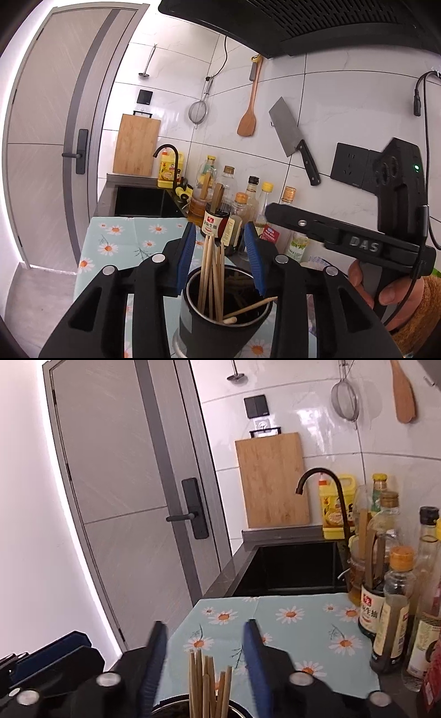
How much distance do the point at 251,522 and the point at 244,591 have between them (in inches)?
15.64

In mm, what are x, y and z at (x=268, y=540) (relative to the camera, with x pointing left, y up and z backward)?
(-193, -4, -1094)

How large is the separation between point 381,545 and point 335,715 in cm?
40.2

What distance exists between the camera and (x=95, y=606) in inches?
63.09

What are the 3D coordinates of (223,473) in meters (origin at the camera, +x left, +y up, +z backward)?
(-0.016, 0.276, -1.119)

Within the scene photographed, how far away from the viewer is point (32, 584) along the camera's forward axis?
3.922 ft

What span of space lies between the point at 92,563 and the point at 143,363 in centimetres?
117.3

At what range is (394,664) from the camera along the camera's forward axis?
326 mm

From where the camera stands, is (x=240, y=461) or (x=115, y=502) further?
(x=115, y=502)

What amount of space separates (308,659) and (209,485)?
2.893 ft

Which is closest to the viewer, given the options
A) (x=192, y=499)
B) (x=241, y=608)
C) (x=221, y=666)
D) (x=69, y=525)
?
(x=221, y=666)

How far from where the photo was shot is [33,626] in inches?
45.56

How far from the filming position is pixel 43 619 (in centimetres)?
122.5

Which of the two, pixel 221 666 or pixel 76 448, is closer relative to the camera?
pixel 221 666

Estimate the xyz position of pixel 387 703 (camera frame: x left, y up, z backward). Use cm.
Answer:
(-5.4, -5.0, -6.3)

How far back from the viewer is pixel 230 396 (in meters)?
0.997

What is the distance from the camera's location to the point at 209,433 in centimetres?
107.8

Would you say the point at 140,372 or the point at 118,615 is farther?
the point at 118,615

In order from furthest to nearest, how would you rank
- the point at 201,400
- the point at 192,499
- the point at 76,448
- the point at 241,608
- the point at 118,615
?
the point at 118,615
the point at 76,448
the point at 192,499
the point at 201,400
the point at 241,608

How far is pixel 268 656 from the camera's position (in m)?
0.094

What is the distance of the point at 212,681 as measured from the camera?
0.189 metres

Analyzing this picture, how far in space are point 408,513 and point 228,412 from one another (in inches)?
31.12

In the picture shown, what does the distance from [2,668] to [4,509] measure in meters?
1.373
